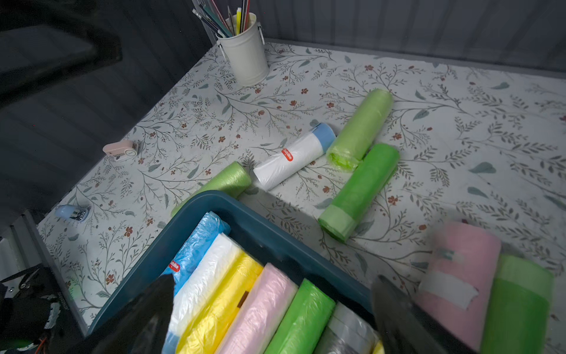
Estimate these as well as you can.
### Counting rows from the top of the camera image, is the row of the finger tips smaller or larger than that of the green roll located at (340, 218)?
The row number is larger for the finger tips.

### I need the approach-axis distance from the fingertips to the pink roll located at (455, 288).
6.8 cm forward.

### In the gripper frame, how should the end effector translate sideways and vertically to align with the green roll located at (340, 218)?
It's 8.6 cm right and 7.7 cm down in the gripper's frame.

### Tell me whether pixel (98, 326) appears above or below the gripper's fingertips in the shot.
In the shot, pixel (98, 326) is below the gripper's fingertips.

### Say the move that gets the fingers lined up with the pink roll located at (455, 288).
Correction is 17.9 cm right and 9.6 cm down.

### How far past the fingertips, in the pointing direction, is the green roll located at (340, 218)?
14.7 cm forward.

